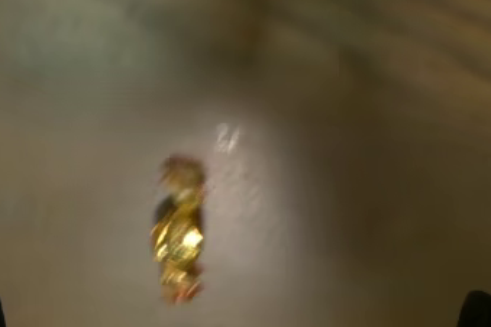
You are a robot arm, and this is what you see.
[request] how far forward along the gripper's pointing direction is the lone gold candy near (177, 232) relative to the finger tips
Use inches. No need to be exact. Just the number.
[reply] 3
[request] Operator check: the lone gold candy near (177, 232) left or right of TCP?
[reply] left
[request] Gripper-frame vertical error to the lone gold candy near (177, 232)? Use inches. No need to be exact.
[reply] down: 2
